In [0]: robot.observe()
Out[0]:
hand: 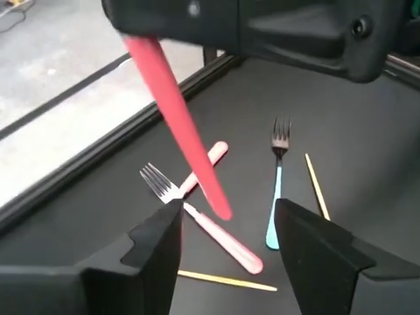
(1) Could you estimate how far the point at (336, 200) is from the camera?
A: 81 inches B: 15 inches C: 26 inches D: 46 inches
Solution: B
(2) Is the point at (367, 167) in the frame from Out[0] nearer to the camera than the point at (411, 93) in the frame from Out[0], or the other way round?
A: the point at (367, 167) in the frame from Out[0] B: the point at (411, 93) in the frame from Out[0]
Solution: A
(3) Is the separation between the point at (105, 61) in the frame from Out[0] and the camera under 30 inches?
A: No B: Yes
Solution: A
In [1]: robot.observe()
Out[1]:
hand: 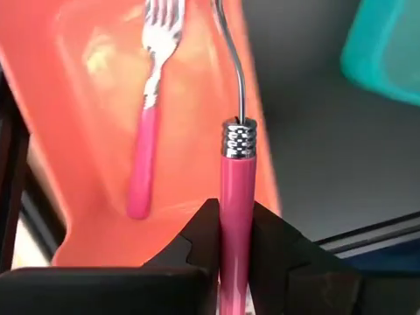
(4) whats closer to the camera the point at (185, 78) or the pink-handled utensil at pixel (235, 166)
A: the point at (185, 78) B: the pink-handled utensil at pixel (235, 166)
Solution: B
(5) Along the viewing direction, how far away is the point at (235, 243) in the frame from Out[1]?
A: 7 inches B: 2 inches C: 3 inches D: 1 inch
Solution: C
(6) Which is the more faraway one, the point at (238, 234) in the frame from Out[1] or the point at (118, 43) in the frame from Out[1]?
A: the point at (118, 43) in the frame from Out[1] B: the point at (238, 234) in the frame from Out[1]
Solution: A
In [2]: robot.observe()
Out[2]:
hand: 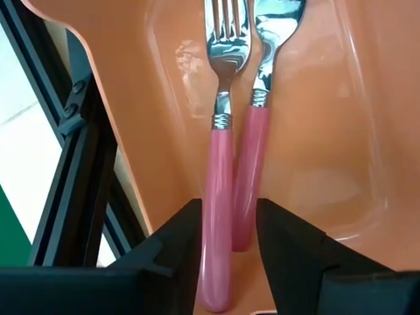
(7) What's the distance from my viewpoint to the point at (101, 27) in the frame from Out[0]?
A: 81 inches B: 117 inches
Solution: A
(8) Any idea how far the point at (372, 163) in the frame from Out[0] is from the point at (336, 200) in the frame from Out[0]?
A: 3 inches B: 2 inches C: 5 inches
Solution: A
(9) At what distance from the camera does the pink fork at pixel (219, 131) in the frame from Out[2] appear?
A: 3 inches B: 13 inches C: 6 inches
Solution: C
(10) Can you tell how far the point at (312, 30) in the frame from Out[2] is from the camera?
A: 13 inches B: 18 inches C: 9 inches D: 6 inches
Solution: D
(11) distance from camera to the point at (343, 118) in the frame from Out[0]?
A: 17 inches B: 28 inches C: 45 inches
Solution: A
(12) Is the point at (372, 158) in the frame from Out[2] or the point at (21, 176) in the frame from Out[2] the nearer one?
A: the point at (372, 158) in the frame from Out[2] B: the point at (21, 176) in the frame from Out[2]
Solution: A
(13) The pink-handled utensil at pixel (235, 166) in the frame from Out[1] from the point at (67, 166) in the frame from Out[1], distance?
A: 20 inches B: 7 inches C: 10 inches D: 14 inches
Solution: B
